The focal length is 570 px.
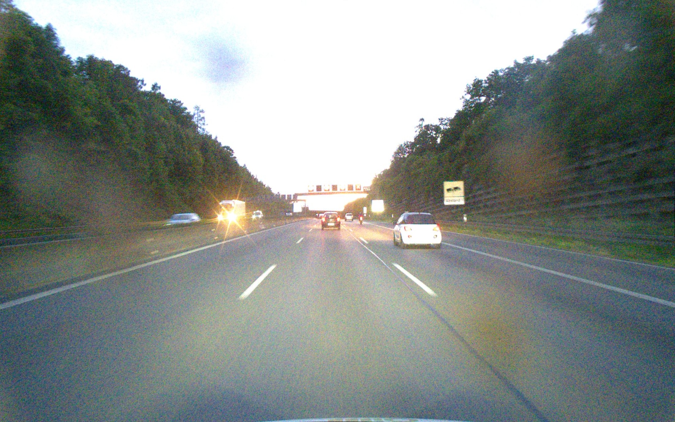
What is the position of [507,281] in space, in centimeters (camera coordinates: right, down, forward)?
(359, 153, 1236)

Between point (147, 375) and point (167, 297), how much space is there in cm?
488

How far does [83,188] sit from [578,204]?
63007mm

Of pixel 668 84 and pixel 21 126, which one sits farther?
pixel 21 126

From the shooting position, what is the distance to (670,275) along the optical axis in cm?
1359

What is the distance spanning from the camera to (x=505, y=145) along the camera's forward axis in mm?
51142

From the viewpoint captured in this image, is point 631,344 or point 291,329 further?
point 291,329

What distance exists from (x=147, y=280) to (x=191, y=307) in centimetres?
404

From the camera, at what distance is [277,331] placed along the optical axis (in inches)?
284

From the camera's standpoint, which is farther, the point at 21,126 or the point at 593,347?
the point at 21,126

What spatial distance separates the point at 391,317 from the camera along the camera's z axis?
8174 millimetres

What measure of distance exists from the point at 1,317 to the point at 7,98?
71.3m

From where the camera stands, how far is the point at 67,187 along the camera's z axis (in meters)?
79.4

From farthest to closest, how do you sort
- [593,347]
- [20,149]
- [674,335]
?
[20,149] > [674,335] > [593,347]

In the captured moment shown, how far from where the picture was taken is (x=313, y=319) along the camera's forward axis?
26.3 feet

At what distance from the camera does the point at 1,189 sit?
5525 centimetres

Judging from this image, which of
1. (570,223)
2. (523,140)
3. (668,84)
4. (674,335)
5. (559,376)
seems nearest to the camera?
(559,376)

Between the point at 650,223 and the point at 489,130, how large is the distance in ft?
107

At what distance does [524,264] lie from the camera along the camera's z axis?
16451mm

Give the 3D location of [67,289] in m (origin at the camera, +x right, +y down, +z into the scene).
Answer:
(-5.38, 1.53, 11.09)

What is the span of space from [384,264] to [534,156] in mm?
29523

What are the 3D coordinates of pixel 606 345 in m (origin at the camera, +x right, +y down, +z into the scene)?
(3.02, 1.51, 6.50)

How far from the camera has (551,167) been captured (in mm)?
38245
